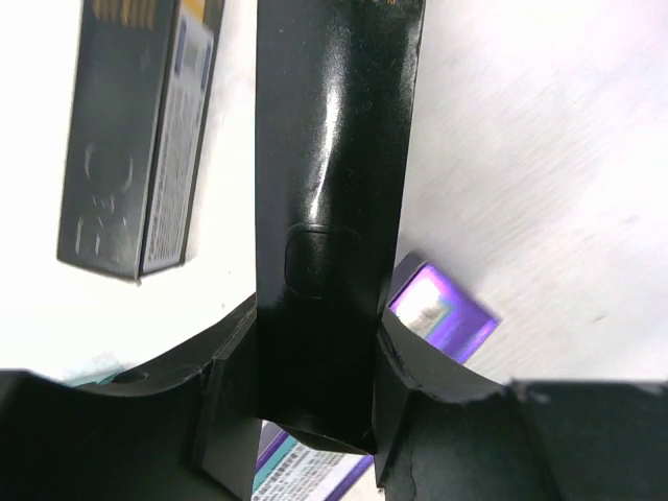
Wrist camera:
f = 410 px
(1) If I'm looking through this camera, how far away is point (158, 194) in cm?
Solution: 19.2 cm.
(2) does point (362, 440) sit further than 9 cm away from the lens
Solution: Yes.
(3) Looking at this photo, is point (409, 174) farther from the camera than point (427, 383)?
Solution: Yes.
